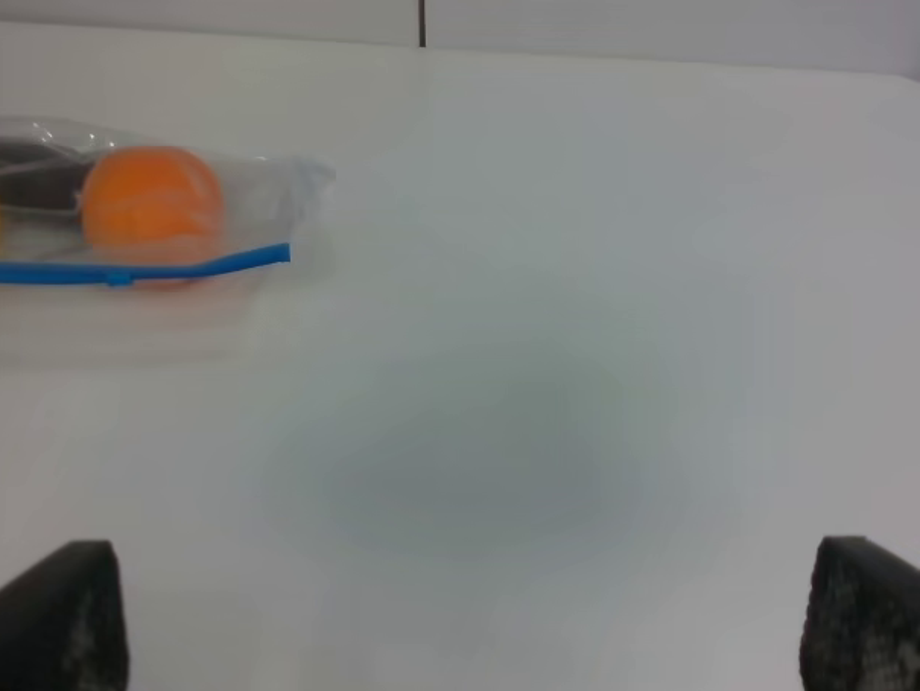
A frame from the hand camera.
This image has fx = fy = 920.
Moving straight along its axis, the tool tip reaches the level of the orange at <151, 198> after 37.5 centimetres.
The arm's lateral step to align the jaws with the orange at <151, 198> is 13.6 centimetres left.
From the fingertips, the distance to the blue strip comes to 38.1 centimetres.
